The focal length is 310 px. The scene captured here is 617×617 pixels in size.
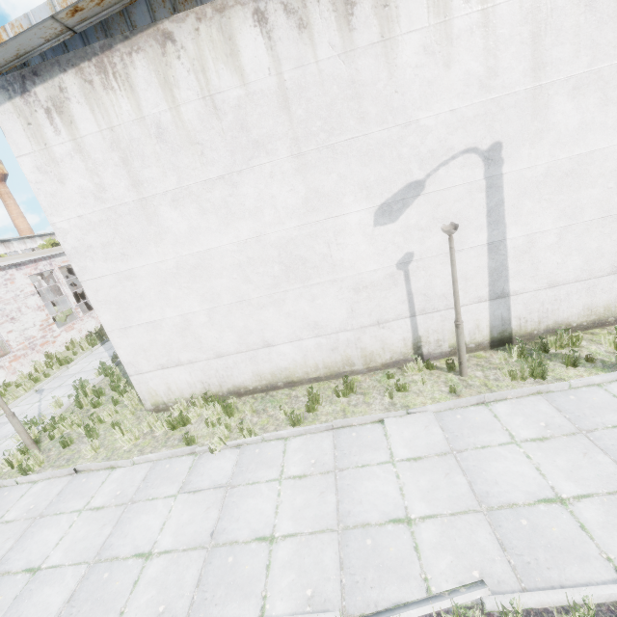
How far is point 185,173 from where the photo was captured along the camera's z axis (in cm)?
640

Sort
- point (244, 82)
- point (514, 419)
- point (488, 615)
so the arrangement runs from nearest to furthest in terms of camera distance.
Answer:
1. point (488, 615)
2. point (514, 419)
3. point (244, 82)

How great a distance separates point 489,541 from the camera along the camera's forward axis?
3.85m

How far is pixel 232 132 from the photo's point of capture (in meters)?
6.11

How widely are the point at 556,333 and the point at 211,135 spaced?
29.1ft

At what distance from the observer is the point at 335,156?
20.3 feet

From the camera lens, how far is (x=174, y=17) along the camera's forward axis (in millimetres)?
5508

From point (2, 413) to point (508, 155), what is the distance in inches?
677

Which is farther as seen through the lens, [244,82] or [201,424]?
[201,424]

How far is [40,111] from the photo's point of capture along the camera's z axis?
20.0 ft

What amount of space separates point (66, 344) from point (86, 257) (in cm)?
1367

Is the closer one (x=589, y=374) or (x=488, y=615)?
(x=488, y=615)

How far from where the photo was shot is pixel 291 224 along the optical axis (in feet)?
21.9

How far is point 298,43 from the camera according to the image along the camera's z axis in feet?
18.3

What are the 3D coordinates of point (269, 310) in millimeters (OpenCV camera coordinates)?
(-936, 58, 7398)

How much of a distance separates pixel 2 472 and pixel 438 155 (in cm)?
1266

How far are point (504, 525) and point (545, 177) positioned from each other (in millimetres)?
6258

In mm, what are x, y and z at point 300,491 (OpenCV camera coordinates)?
(-138, 3067, 5180)

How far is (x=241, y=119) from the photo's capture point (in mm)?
6020

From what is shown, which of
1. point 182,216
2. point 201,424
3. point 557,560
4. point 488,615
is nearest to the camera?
point 488,615

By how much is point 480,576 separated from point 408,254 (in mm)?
5385

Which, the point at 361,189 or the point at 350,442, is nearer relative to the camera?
the point at 350,442

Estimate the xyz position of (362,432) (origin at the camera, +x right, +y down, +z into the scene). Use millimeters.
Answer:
(1051, 2433, 6059)
